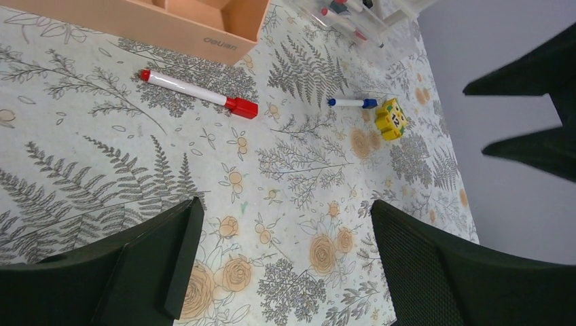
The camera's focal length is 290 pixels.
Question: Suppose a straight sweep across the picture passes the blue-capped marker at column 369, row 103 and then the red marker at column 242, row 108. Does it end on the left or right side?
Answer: left

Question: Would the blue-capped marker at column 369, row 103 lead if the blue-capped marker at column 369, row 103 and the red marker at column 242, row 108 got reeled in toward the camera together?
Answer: no

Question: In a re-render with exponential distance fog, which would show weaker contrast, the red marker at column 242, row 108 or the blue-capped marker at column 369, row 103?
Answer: the blue-capped marker

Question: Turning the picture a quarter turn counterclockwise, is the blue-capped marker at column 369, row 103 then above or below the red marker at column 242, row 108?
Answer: above

